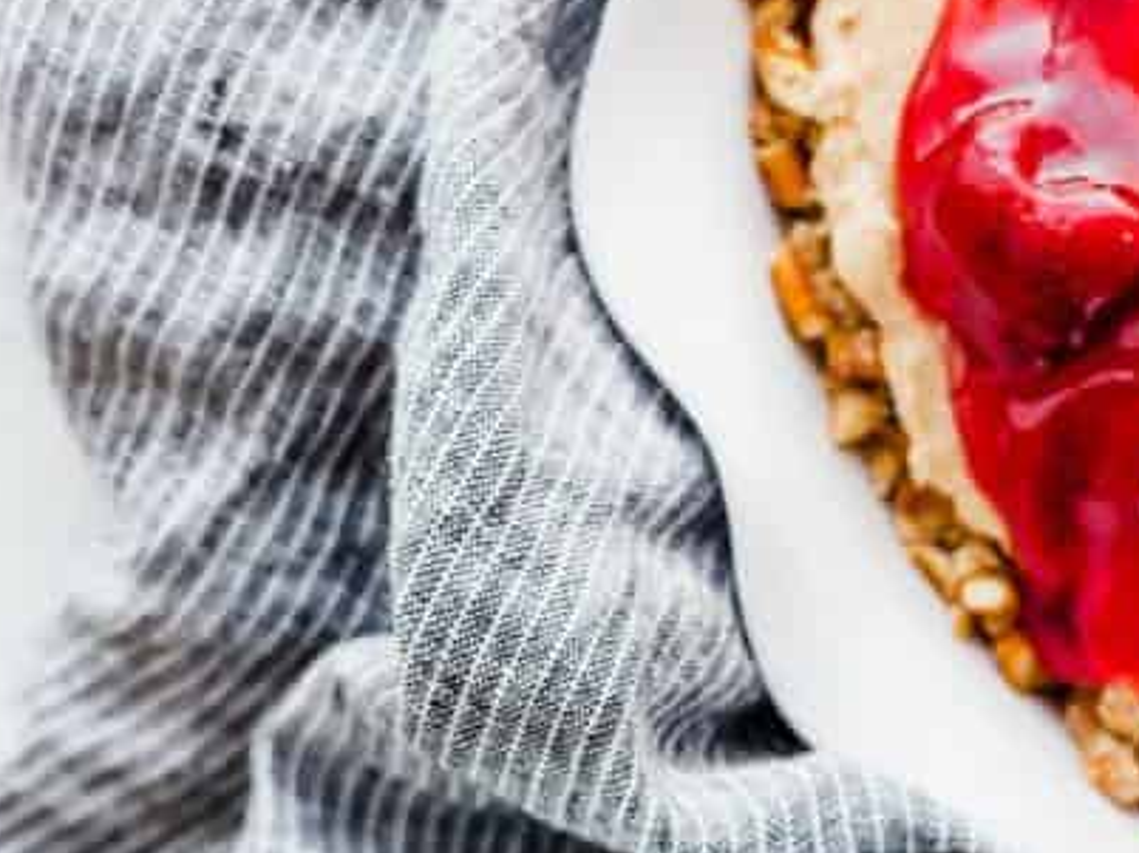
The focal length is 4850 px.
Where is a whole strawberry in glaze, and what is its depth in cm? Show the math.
Location: (1041, 233)
Edges: (978, 111), (1092, 335)
Span in the image = sqrt((1092 - 978)**2 + (335 - 111)**2) = 251 px
Physical span ~ 2.7 cm
Depth = focal length * physical span / span in the image = 4850 * 2.7 / 251 = 52.2 cm
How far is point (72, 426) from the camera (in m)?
0.59
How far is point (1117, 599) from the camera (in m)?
0.54
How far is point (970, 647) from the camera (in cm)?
56.1
